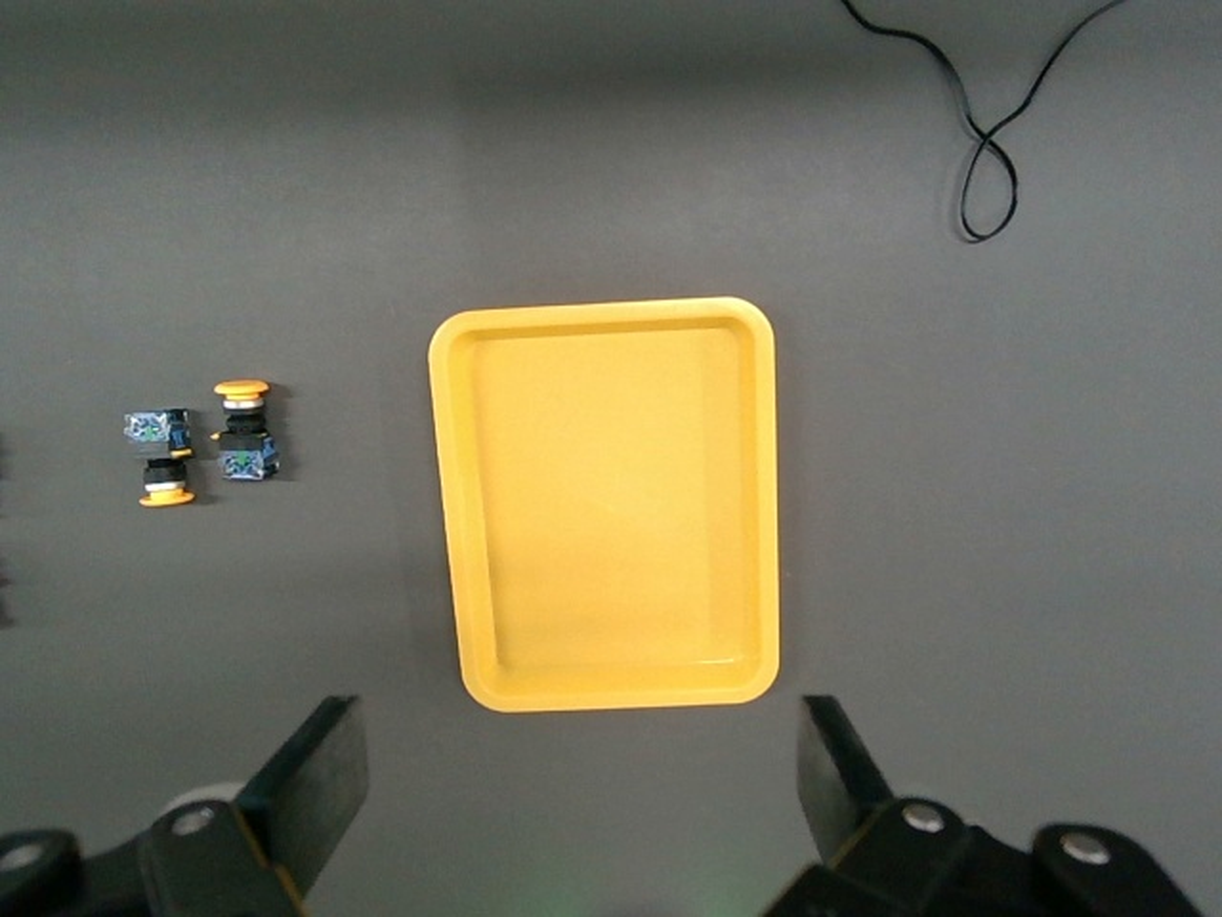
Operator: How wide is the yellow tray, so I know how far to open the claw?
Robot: roughly 26.8 cm
